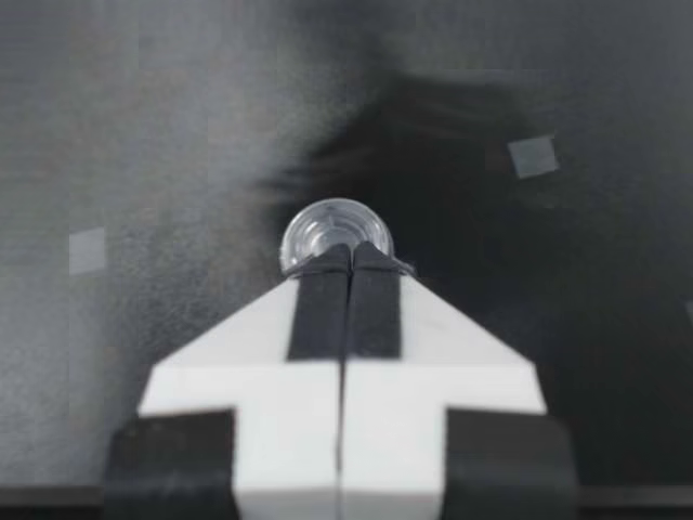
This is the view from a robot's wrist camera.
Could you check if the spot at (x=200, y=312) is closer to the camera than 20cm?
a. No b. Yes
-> a.
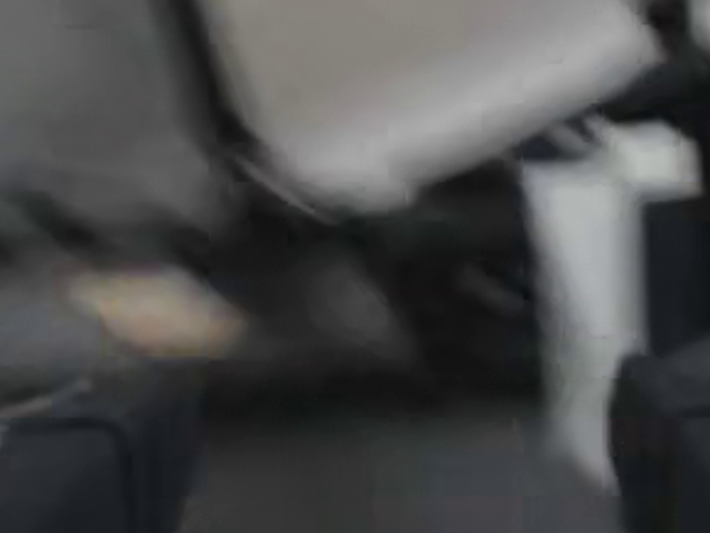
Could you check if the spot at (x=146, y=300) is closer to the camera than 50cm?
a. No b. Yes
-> a.
